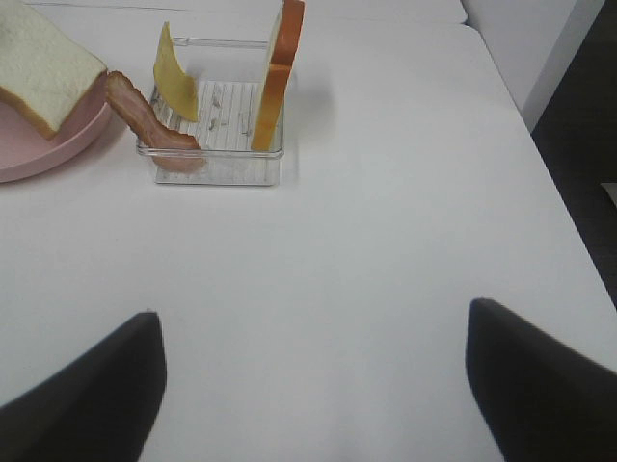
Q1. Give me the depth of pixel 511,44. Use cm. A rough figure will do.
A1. 60 centimeters

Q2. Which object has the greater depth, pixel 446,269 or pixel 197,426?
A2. Pixel 446,269

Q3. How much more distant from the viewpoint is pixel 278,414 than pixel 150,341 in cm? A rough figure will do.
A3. 22 centimeters

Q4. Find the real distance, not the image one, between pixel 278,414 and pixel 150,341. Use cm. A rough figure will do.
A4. 25 centimeters

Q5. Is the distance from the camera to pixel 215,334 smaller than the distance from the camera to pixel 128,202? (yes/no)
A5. Yes

